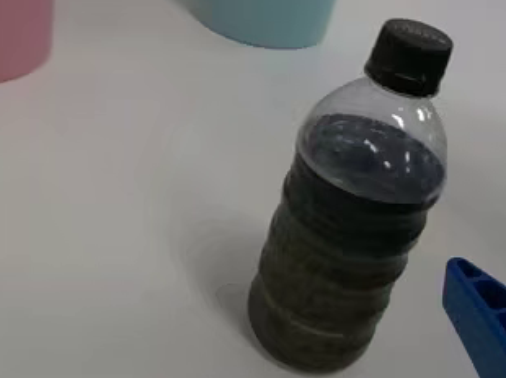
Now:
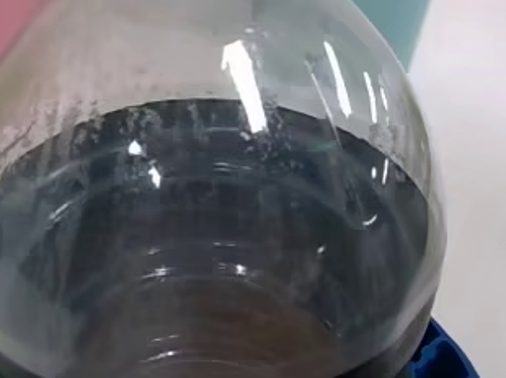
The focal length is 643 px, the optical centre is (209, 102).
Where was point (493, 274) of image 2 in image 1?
hidden
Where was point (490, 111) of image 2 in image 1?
hidden
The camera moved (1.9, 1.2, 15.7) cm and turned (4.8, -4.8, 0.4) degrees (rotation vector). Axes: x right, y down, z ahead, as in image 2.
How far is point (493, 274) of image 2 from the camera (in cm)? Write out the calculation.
Match in image 1: hidden, so can't triangulate
Depth ≈ 31.2 cm
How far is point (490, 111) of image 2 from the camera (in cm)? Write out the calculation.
Match in image 1: hidden, so can't triangulate
Depth ≈ 48.3 cm
